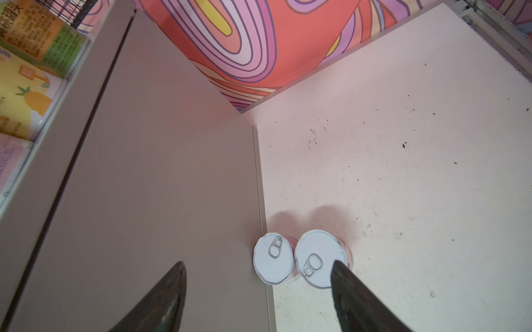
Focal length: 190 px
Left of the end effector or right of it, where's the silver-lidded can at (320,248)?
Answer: right
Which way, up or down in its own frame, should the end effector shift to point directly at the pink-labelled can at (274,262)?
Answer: down
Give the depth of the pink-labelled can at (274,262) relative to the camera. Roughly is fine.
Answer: 12 in
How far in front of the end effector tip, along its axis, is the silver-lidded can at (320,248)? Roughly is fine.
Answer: 5 in
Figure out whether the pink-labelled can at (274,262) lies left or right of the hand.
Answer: right
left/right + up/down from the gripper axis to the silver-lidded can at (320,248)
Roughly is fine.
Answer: right 4 in, then down 6 in
